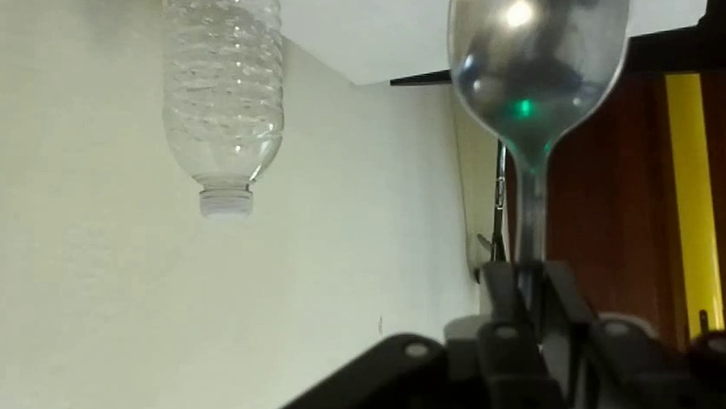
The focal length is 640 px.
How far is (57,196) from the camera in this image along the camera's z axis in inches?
17.82

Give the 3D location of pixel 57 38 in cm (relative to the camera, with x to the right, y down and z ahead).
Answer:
(-21.1, -11.5, 46.7)

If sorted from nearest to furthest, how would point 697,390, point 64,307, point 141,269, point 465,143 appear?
point 697,390 < point 64,307 < point 141,269 < point 465,143

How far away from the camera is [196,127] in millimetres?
336

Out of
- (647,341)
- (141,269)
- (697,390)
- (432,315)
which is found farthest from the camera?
(432,315)

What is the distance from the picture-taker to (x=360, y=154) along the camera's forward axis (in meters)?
0.898

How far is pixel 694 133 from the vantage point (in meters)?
1.208

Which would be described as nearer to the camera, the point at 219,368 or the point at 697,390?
the point at 697,390

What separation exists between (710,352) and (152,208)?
481mm

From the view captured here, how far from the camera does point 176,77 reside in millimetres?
341

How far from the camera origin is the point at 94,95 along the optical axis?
0.492 meters

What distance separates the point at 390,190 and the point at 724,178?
0.834 m

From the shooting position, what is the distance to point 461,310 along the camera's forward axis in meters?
1.267

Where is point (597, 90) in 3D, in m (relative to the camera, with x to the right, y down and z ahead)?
(0.063, -0.031, 0.169)

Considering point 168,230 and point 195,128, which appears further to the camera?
point 168,230

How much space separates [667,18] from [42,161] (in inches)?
20.49

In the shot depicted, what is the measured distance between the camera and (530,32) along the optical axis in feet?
0.536

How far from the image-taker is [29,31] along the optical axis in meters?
0.448

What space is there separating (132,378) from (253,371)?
0.155m

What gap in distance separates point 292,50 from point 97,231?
0.355 metres

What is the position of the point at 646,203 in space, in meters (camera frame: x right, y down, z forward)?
(0.632, -0.002, 1.381)

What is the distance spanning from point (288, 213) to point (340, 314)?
0.533 ft

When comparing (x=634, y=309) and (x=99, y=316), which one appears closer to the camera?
(x=99, y=316)
